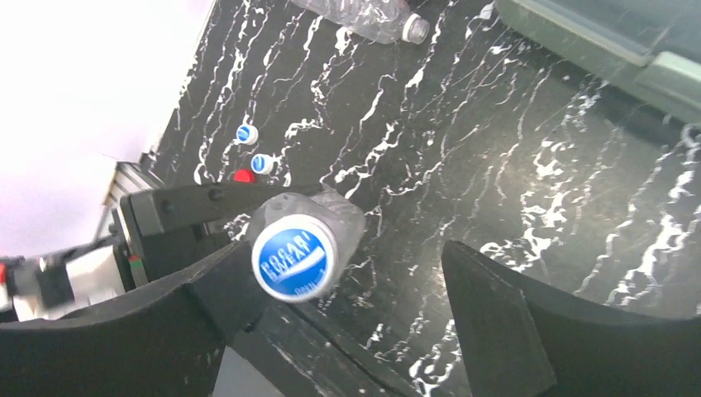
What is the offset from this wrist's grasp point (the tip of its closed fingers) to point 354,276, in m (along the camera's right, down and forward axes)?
(0.006, 0.084, 0.347)

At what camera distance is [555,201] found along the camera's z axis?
1.301 feet

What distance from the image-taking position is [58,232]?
669mm

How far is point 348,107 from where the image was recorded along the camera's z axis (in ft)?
1.637

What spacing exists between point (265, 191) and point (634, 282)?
15.15 inches

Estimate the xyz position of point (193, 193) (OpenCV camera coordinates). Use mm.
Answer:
(-88, -5, 199)

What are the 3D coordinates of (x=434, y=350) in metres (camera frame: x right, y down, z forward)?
(0.105, 0.187, 0.451)

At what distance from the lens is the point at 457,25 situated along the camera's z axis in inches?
17.26

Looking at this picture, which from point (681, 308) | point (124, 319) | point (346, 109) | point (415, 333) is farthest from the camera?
point (346, 109)

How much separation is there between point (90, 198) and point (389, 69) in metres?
0.616

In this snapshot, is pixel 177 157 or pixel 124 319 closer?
pixel 124 319

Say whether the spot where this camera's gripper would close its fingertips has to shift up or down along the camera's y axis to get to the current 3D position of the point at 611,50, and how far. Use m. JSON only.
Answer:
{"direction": "up", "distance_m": 0.142}

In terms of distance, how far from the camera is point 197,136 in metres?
0.616

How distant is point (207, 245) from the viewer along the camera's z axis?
22.9 centimetres

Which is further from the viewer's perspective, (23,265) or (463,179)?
(463,179)

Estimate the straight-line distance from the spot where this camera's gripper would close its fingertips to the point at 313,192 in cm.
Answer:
10.9

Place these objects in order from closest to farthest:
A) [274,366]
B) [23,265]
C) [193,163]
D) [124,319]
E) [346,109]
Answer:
[124,319] → [23,265] → [346,109] → [274,366] → [193,163]

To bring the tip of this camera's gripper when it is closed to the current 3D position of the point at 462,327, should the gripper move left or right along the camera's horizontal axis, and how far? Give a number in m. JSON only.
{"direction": "right", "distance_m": 0.041}

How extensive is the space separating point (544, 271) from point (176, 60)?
2.185 feet

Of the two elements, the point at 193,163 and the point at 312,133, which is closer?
the point at 312,133

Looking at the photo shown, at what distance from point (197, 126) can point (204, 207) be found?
47.1cm

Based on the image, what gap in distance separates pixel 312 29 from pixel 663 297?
0.535 meters

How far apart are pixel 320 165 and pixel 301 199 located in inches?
13.86

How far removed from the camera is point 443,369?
447 millimetres

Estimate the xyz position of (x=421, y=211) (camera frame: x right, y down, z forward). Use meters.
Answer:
(0.089, 0.012, 0.458)

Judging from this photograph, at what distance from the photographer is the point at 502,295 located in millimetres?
91

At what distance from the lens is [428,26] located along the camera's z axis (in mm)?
430
